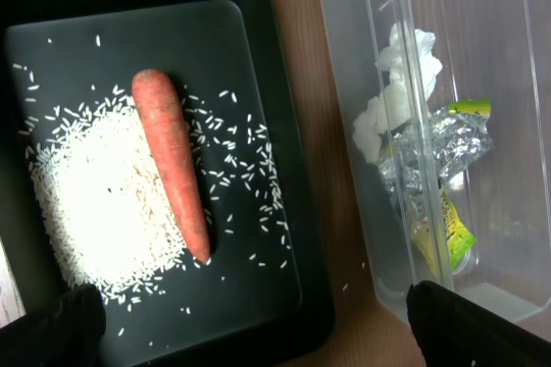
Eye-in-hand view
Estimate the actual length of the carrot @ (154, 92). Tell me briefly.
137 millimeters end to end.
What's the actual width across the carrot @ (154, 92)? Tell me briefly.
23 millimeters wide.
